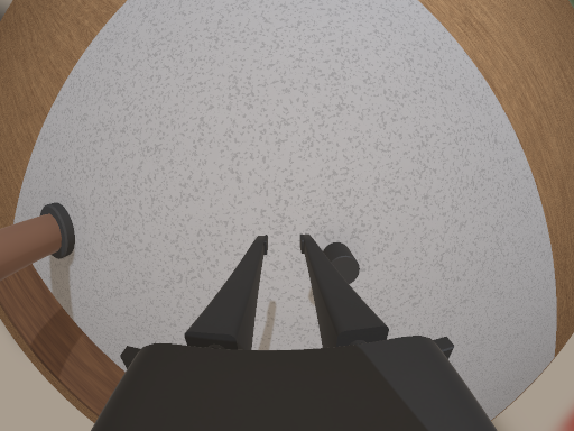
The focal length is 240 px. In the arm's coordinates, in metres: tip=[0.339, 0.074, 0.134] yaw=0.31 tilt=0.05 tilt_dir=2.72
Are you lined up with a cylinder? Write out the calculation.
Cylinder: at (342, 260)
Spot straight below the gripper: (286, 214)
Offset right in the image ~ 0.053 m
Offset up in the image ~ -0.037 m
Image right, in the arm's axes = (cos(yaw), sin(yaw)) = (cos(0.31), sin(0.31)) = (0.952, 0.305)
Image up, in the arm's axes = (-sin(yaw), cos(yaw)) = (-0.305, 0.952)
Move = offset right * image right + offset up * image up = 0.053 * (0.952, 0.305) + (-0.037) * (-0.305, 0.952) = (0.062, -0.019) m
New position = tip + move = (0.339, 0.074) + (0.062, -0.019) = (0.401, 0.055) m
Distance to move = sqrt(0.062**2 + (-0.019)**2) = 0.065 m
Lined up (within 0.02 m)? 0.065 >= 0.02, so no
